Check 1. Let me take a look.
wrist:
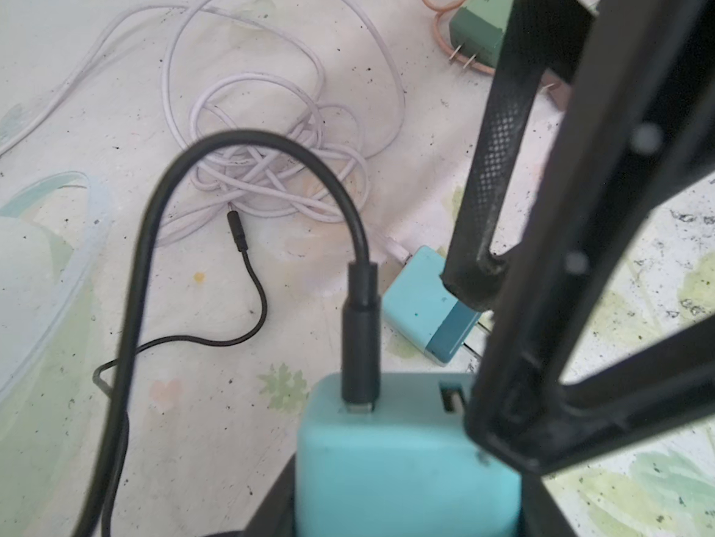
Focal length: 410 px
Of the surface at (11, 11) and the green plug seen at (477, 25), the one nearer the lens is the green plug seen at (477, 25).
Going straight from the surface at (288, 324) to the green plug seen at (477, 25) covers 0.212 m.
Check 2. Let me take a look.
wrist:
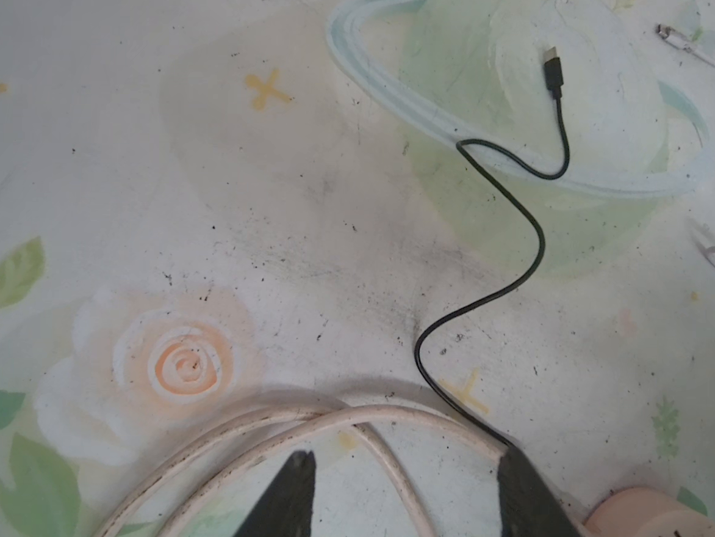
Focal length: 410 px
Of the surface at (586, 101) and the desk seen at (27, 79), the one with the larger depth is the surface at (586, 101).
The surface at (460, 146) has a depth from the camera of 0.233 m.
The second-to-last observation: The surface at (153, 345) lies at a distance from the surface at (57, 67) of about 0.223 m.
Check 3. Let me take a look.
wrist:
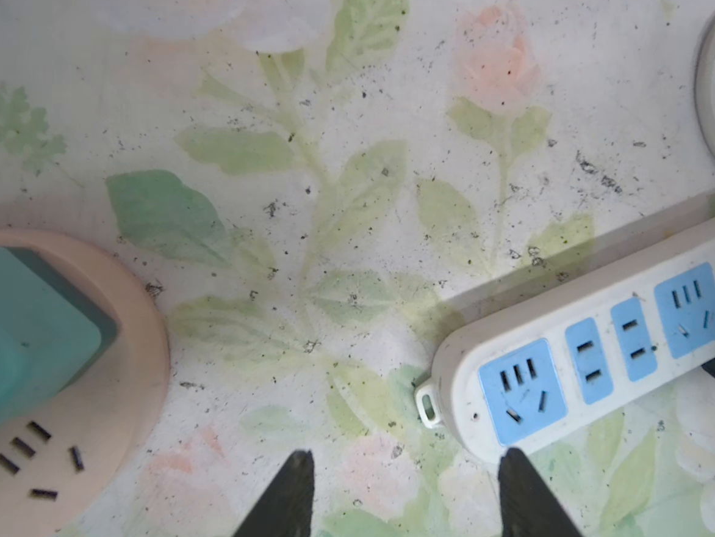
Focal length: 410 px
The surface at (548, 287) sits 0.197 m from the camera.
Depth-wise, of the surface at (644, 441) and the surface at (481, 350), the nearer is the surface at (481, 350).
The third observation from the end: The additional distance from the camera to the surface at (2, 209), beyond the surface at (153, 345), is 0.045 m.
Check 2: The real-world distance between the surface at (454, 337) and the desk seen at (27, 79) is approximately 0.234 m.
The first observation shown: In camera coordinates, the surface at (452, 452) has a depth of 0.070 m.
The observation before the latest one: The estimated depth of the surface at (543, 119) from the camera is 0.245 m.
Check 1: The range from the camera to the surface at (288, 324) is 0.237 m.
